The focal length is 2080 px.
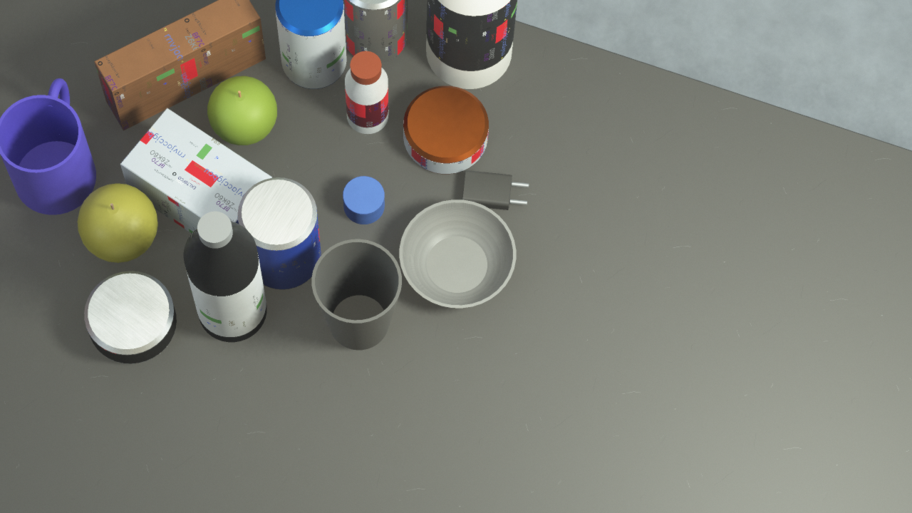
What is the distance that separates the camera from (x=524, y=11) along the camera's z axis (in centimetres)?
309.6

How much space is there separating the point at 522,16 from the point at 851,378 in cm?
121.6

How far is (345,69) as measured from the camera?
2121 millimetres

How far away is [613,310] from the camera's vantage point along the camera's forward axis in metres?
2.031

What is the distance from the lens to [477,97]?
207.8 centimetres

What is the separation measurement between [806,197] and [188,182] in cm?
61.2

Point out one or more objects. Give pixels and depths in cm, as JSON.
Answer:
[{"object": "can", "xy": [130, 317], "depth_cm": 197.9}, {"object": "cup", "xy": [357, 291], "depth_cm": 201.9}]

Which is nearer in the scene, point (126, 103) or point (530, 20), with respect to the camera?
point (126, 103)

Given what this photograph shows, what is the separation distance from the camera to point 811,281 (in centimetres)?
204.7

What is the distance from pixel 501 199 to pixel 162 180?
332mm

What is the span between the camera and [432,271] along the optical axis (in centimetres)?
203.7

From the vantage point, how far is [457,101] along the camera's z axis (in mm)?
2072

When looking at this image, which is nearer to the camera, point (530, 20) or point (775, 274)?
point (775, 274)

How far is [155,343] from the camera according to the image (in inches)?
77.68

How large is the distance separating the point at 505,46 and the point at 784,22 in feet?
3.713

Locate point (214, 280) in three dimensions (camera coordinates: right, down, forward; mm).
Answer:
(-216, 21, 1868)

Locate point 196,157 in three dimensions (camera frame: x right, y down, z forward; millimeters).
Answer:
(-250, -95, 2008)
